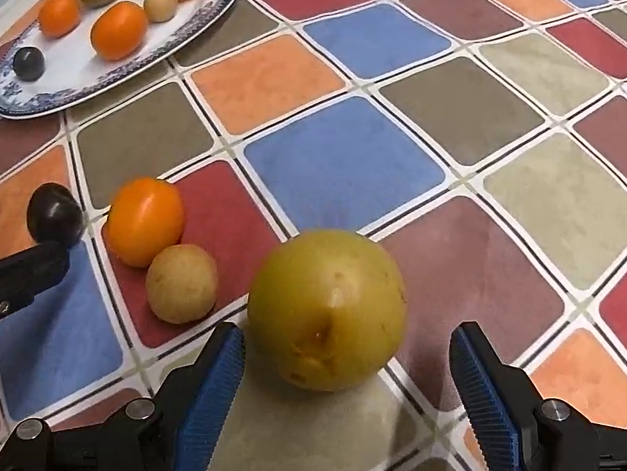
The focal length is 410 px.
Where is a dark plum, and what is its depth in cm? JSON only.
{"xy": [53, 215], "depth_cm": 13.9}
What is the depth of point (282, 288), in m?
0.101
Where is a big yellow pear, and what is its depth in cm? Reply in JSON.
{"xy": [327, 309], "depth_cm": 9.5}
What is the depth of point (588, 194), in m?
0.168
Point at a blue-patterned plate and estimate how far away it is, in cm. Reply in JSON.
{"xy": [208, 19], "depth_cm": 21.9}
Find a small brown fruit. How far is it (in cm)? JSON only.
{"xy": [181, 284], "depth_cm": 12.3}
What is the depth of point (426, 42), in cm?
22.5
